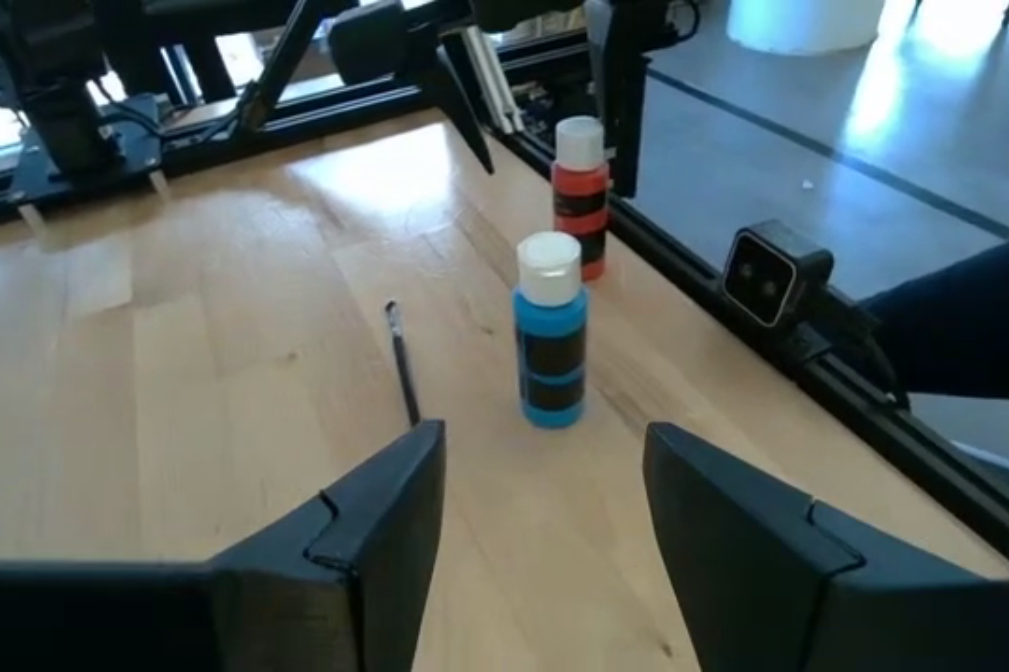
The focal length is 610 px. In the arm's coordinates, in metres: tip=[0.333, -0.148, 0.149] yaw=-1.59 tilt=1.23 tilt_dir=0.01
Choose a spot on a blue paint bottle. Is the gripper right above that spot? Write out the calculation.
Blue paint bottle: at (550, 299)
Where the gripper would land: below the picture
Gap right in the picture ≈ 0.011 m
Gap up in the picture ≈ 0.137 m
Picture right, in the arm's axes = (cos(yaw), sin(yaw)) = (cos(-1.59), sin(-1.59)) = (-0.019, -1.000)
Picture up, in the arm's axes = (-sin(yaw), cos(yaw)) = (1.000, -0.019)
Move = gap right * picture right + gap up * picture up = 0.011 * (-0.019, -1.000) + 0.137 * (1.000, -0.019) = (0.137, -0.014) m
Target = tip + move = (0.333, -0.148) + (0.137, -0.014) = (0.470, -0.162) m
Distance to move = sqrt(0.137^2 + (-0.014)^2) = 0.138 m
Lined up (within 0.02 m)? 0.138 >= 0.02, so no
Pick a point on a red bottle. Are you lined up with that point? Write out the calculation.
Red bottle: at (580, 168)
Where the gripper would land: below the picture
Gap right in the picture ≈ 0.038 m
Gap up in the picture ≈ 0.258 m
Picture right, in the arm's axes = (cos(yaw), sin(yaw)) = (cos(-1.59), sin(-1.59)) = (-0.019, -1.000)
Picture up, in the arm's axes = (-sin(yaw), cos(yaw)) = (1.000, -0.019)
Move = gap right * picture right + gap up * picture up = 0.038 * (-0.019, -1.000) + 0.258 * (1.000, -0.019) = (0.257, -0.043) m
Target = tip + move = (0.333, -0.148) + (0.257, -0.043) = (0.590, -0.191) m
Distance to move = sqrt(0.257^2 + (-0.043)^2) = 0.261 m
Lined up (within 0.02 m)? 0.261 >= 0.02, so no
